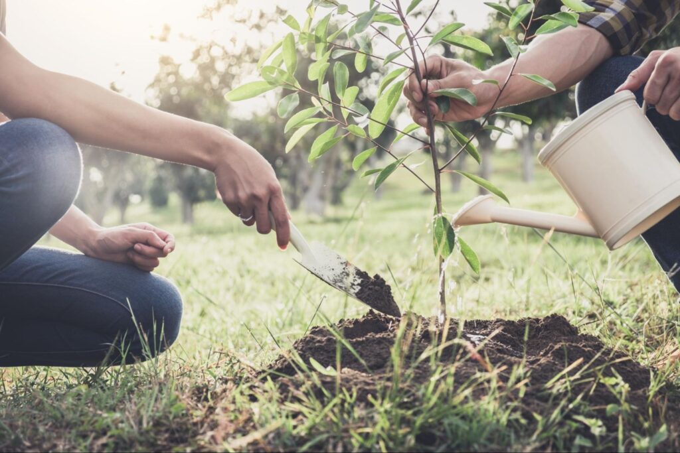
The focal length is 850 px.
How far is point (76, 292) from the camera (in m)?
1.095
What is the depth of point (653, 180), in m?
0.997
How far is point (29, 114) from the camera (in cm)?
98.2
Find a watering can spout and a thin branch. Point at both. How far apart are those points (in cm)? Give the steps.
Watering can spout: pixel (520, 218), depth ≈ 105.0 cm
Thin branch: pixel (359, 114), depth ≈ 104.9 cm
Difference in the image plane ≈ 23.7 cm
Depth difference = 105.0 - 104.9 = 0.1 cm
Distance = √(difference in the image plane² + depth difference²) = √(23.7² + 0.1²) = 23.7 cm
